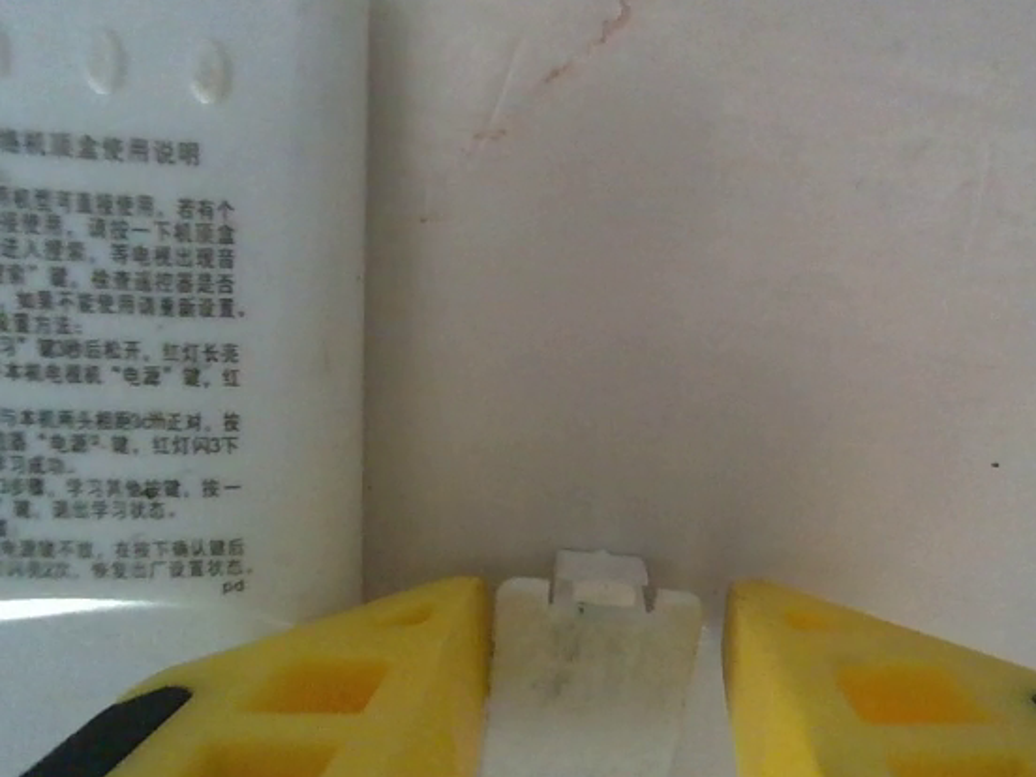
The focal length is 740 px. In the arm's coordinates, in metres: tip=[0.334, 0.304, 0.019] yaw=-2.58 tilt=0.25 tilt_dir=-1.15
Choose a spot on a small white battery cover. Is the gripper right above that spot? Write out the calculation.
Small white battery cover: pixel (597, 680)
Spot straight below the gripper: (607, 614)
Gap right in the image ≈ -0.001 m
Gap up in the image ≈ -0.004 m
Image right, in the arm's axes = (cos(yaw), sin(yaw)) = (cos(-2.58), sin(-2.58)) = (-0.846, -0.533)
Image up, in the arm's axes = (-sin(yaw), cos(yaw)) = (0.533, -0.846)
Move = gap right × image right + gap up × image up = -0.001 × (-0.846, -0.533) + (-0.004) × (0.533, -0.846) = (-0.001, 0.004) m
New position = tip + move = (0.334, 0.304) + (-0.001, 0.004) = (0.333, 0.308) m
Length of the move = √((-0.001)² + 0.004²) = 0.004 m
Lined up (within 0.02 m)? 0.004 < 0.02, so yes
